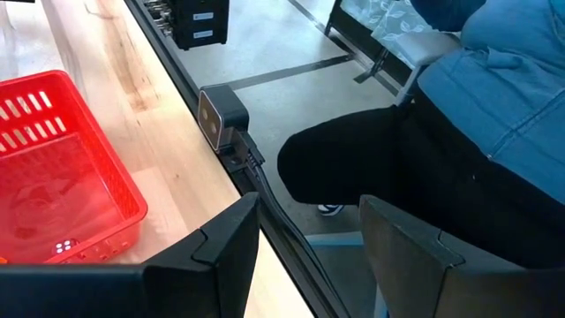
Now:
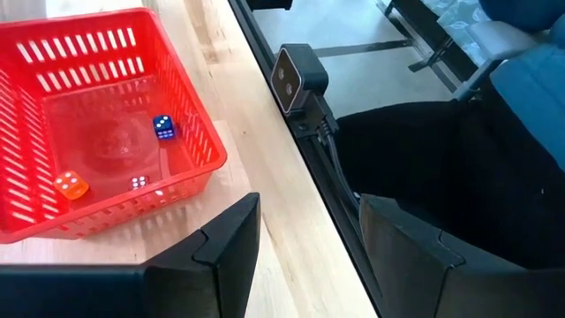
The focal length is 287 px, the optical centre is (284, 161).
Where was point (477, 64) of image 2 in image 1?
[412, 70]
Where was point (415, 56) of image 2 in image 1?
[358, 69]
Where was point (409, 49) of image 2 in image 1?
[351, 62]
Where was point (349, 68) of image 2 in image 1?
[299, 87]
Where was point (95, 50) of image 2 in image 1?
[6, 118]
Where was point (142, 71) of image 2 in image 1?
[64, 130]
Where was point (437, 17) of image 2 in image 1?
[371, 31]
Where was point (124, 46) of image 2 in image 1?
[39, 109]
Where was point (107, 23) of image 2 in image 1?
[16, 90]
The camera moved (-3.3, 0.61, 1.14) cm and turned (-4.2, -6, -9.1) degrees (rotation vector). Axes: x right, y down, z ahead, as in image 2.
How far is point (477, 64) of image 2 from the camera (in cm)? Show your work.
Same point in image 1: (412, 70)
Lens distortion: small
Corrected for the turn = (412, 70) rotated by (4.2, 6, 9.1) degrees = (470, 66)
Disparity in x = 470 - 477 = -7 px, too small to triangulate
Depth by eye ≈ 160.2 cm
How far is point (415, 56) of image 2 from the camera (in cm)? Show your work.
Same point in image 1: (358, 69)
Lens distortion: small
Corrected for the turn = (358, 69) rotated by (4.2, 6, 9.1) degrees = (410, 58)
Disparity in x = 410 - 415 = -5 px, too small to triangulate
Depth by eye ≈ 187.3 cm
